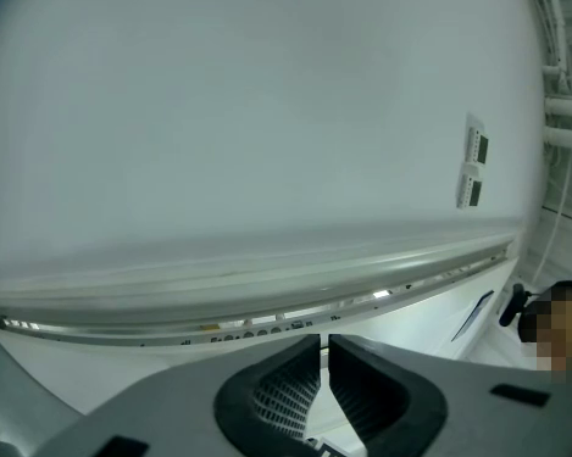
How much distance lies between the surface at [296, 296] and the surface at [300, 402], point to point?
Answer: 21.7cm
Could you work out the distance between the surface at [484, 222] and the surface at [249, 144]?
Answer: 59.5cm
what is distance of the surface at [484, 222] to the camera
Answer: 32.0cm
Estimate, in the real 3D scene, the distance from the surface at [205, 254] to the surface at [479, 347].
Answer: 154.2cm
